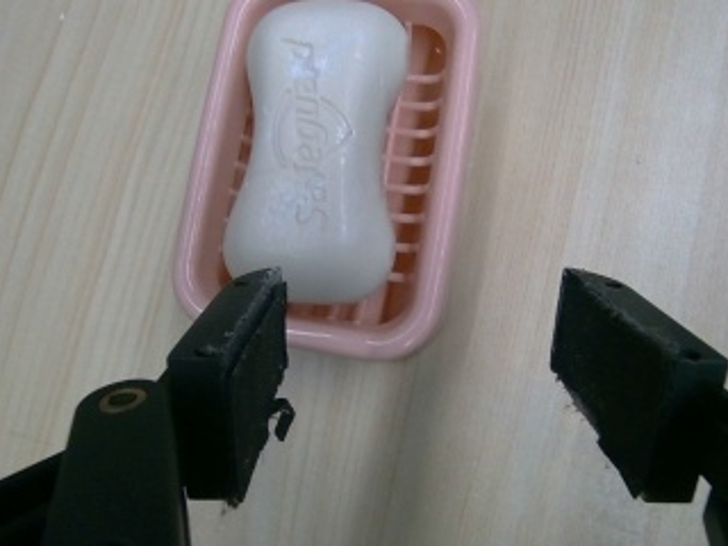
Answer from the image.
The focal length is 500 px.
Operator: Taking the surface at 353,55 as the closer one, how much farther is the surface at 32,392?
1) 3.5 centimetres
2) 5.4 centimetres
Robot: 2
Operator: Given the surface at 123,428 and the surface at 19,98, return the one closer to the camera.
1) the surface at 19,98
2) the surface at 123,428
Robot: 2
Operator: How far off is the surface at 501,128 from whoever took this picture?
1) 10.7 centimetres
2) 17.9 centimetres
3) 6.4 centimetres
4) 3.8 centimetres
Robot: 2
Operator: Could you tell me how far apart the surface at 501,128 and the surface at 672,78 really are?
1) 6.2 centimetres
2) 3.6 centimetres
3) 10.5 centimetres
Robot: 1
Operator: Tell me the distance between the camera and the surface at 672,78.
1) 24.6 centimetres
2) 17.1 centimetres
3) 8.3 centimetres
4) 11.9 centimetres
Robot: 2
Operator: Measure how far the surface at 606,246 and the surface at 123,428 are from each other.
1) 15.8 centimetres
2) 31.1 centimetres
Robot: 1
